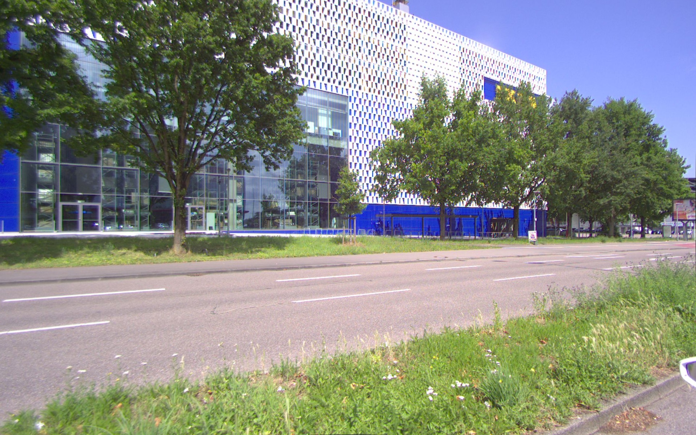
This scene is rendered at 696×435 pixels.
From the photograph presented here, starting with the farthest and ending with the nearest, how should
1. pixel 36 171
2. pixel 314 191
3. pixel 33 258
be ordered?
pixel 314 191, pixel 36 171, pixel 33 258

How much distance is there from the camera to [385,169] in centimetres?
3295

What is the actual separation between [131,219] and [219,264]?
71.1ft

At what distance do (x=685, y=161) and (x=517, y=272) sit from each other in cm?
6427

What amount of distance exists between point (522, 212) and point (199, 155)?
2252 inches

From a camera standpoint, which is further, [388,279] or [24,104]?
[24,104]

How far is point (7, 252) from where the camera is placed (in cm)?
1547

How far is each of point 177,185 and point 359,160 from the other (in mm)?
27868

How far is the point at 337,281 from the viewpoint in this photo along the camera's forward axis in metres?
9.73

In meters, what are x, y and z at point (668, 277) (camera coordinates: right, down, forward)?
(5.46, 0.94, 6.13)

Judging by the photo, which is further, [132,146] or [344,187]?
[344,187]

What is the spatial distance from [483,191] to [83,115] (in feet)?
106

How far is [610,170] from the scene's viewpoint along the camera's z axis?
1614 inches

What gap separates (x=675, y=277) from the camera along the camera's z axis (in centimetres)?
620

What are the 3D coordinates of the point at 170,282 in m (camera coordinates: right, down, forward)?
(-5.05, 1.69, 10.03)

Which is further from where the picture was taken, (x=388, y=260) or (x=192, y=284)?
(x=388, y=260)

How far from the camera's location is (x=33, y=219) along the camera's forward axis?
2706cm

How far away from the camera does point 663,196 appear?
164 feet

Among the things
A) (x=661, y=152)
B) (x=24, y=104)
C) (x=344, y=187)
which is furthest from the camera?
(x=661, y=152)

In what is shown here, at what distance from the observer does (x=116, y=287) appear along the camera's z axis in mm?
8958

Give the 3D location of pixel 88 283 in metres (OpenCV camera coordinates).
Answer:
(-7.22, 1.68, 9.82)

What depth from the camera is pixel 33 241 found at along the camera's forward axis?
17.6 m

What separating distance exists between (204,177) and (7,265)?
21769 millimetres
